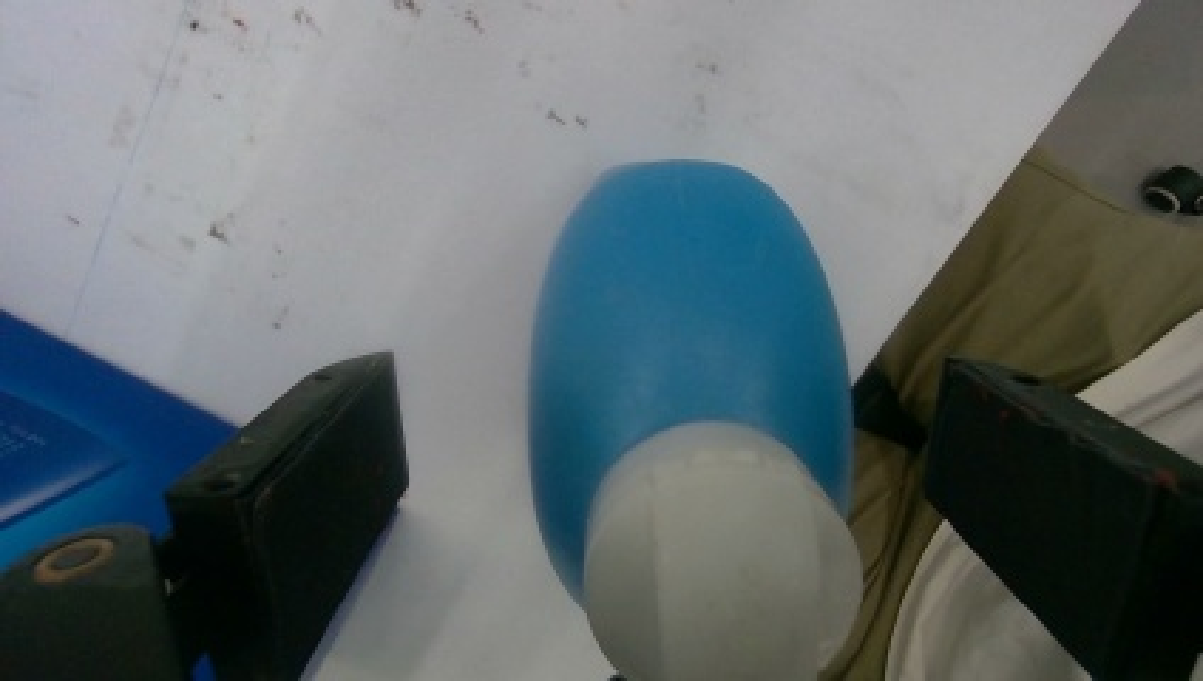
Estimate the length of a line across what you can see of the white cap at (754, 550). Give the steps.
Physical size ≈ 3.2 cm
Edge pixels: (585, 550), (855, 550)
Apparent size = 855 − 585 = 270 px
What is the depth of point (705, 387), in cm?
8.4
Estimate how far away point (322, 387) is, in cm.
8.5
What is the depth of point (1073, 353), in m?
0.343
